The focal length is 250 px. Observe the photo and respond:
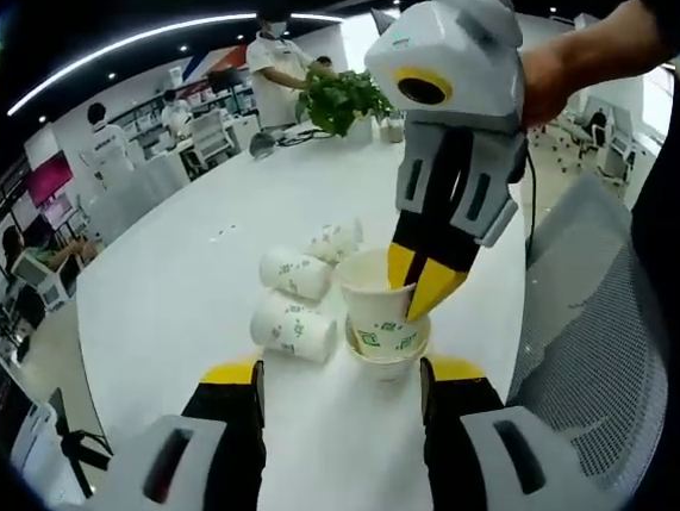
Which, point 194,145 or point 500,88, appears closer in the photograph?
point 500,88

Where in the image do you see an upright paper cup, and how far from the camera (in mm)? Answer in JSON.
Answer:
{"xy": [370, 306], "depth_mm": 154}

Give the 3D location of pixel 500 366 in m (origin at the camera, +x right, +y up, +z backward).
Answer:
(0.183, -0.129, -0.224)

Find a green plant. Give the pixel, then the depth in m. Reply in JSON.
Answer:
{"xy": [338, 95], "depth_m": 0.667}

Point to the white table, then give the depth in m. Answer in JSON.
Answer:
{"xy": [179, 292], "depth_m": 0.413}

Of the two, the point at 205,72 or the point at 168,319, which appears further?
the point at 205,72

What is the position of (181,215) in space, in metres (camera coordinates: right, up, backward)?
(-0.513, 0.126, -0.692)

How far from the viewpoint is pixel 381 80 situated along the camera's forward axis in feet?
0.322

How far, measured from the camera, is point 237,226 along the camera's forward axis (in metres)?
0.551

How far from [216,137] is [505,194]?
3.128 meters

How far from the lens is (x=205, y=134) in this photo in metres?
2.347

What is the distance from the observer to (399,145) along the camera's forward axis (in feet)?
2.548

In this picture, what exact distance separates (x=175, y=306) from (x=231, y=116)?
3.927 meters

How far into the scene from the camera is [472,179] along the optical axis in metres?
0.119

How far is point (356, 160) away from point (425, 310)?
662mm

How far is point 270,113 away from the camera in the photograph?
1.416 metres

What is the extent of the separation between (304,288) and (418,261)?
0.207 metres

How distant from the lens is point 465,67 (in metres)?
0.069

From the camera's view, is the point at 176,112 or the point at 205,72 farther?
the point at 205,72

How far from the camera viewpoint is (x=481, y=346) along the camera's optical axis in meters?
0.251

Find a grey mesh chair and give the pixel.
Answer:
(594,316)
